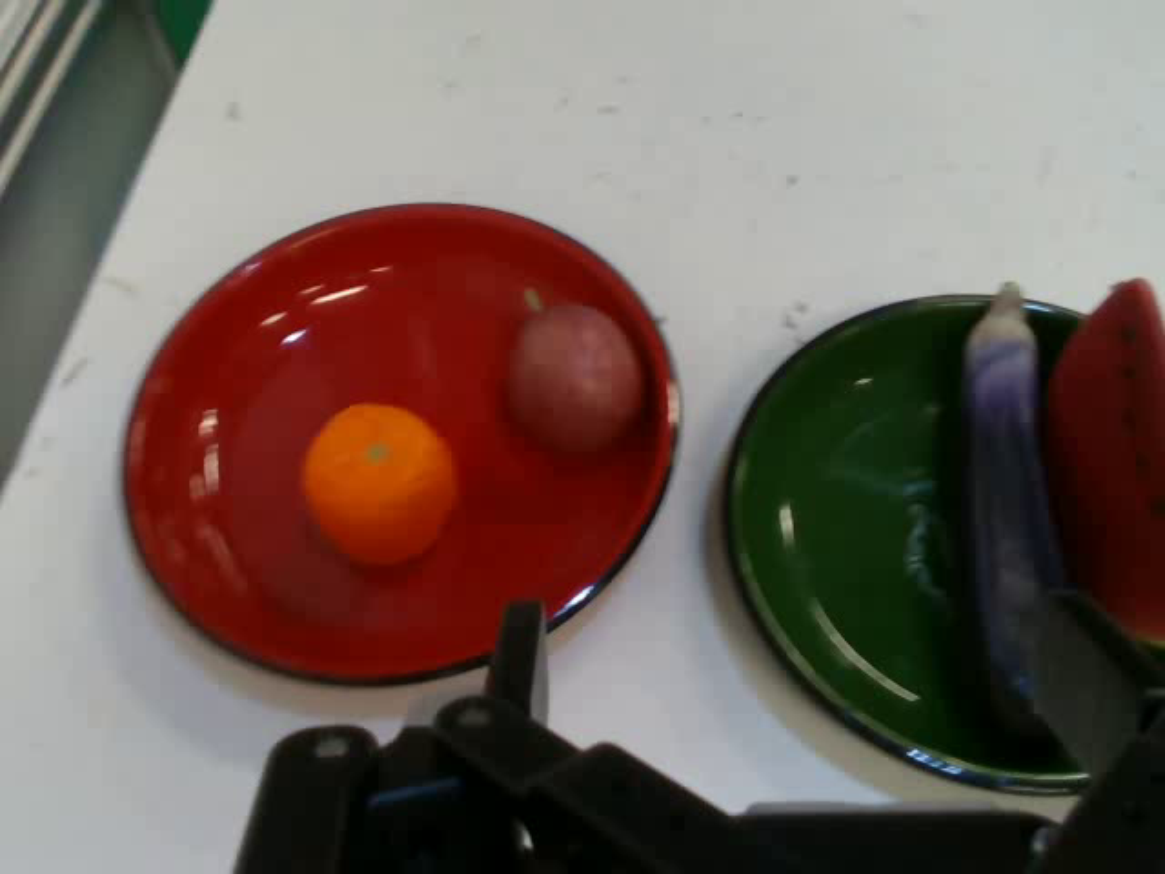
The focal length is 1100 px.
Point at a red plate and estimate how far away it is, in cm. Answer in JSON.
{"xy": [235, 547], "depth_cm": 46.8}
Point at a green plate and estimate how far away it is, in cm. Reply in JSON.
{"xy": [838, 527], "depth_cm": 46.8}
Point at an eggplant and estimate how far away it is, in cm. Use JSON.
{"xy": [1005, 454], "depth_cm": 45.0}
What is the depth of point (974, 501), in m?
0.453
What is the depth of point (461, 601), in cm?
45.3
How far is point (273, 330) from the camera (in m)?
0.520
